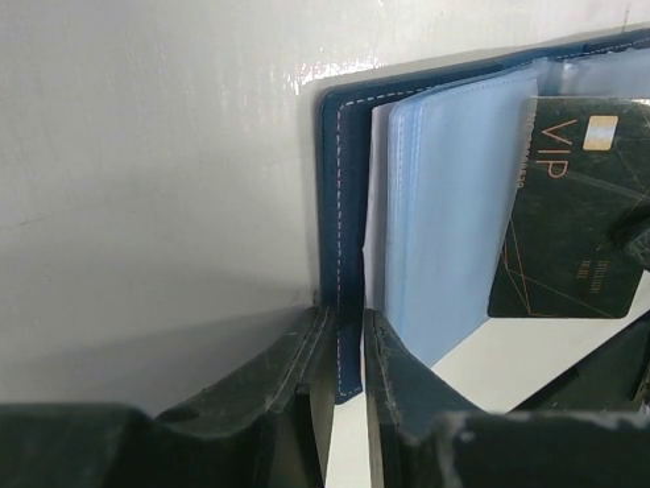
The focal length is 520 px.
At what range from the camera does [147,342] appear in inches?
4.78

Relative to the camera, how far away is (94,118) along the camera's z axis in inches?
3.76

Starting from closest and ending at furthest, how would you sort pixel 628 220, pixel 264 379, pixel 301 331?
pixel 264 379
pixel 301 331
pixel 628 220

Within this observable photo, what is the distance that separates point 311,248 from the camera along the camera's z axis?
13.8 cm

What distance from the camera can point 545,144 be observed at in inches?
6.15

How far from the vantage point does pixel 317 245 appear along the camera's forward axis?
0.455 feet

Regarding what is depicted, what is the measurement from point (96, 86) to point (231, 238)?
43 millimetres

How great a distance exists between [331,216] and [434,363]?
0.082m

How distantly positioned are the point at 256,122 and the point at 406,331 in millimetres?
84

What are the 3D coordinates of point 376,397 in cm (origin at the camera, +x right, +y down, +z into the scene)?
(0.8, 2.4, 8.1)

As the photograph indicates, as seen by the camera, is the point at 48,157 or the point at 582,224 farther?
the point at 582,224

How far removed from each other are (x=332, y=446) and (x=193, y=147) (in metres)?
0.123

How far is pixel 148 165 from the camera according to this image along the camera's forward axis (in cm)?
10.5

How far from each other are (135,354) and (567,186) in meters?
0.137

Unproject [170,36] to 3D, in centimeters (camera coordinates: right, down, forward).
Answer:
(-2.8, -3.8, 9.7)

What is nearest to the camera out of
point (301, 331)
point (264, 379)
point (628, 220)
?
point (264, 379)

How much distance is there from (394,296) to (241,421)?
0.087m

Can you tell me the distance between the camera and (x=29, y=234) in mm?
97

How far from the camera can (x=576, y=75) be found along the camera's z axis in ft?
0.522

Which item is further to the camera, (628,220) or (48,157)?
(628,220)

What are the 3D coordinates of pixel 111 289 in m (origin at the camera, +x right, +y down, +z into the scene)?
(-0.045, 0.010, 0.111)

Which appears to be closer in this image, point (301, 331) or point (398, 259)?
point (301, 331)

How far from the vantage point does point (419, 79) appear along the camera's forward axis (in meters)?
0.130
